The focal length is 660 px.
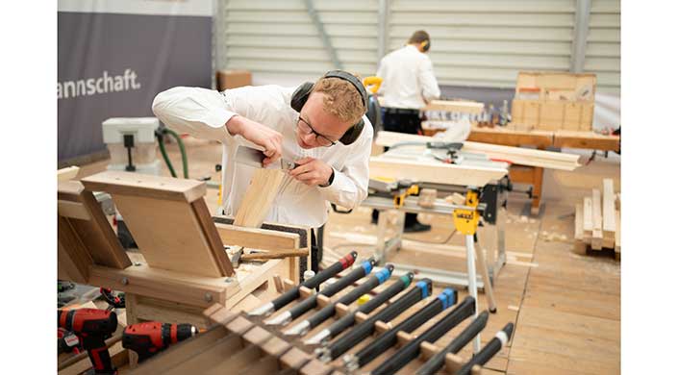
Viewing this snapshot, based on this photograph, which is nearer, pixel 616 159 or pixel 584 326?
pixel 584 326

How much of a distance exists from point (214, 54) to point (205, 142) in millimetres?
1588

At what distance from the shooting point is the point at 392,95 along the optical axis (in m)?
6.00

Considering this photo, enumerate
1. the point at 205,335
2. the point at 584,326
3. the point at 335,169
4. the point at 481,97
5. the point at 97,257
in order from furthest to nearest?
1. the point at 481,97
2. the point at 584,326
3. the point at 335,169
4. the point at 97,257
5. the point at 205,335

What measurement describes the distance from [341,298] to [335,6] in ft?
26.7

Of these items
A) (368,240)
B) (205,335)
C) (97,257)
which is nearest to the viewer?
(205,335)

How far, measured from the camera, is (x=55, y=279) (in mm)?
1206

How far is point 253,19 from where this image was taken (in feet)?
31.1

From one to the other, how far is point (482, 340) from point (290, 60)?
660 centimetres

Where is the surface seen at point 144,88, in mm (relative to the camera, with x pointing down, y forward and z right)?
(-1182, 7969, -2329)

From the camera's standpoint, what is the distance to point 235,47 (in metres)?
9.66

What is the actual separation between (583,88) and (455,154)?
296 centimetres

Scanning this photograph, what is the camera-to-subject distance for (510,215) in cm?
582

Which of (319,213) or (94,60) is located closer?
(319,213)

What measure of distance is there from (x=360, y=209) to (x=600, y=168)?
340 cm

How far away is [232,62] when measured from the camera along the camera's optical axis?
31.8ft

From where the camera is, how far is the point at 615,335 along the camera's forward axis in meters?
3.56

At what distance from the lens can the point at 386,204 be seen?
379 cm

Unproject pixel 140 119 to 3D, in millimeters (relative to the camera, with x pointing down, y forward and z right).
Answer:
(-476, 4664, -1390)

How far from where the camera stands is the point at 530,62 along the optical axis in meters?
8.27

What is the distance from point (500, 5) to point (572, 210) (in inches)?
131

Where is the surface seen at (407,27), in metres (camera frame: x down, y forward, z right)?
(-2.09, 8.70, 0.89)

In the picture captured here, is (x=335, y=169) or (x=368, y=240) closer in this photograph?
(x=335, y=169)
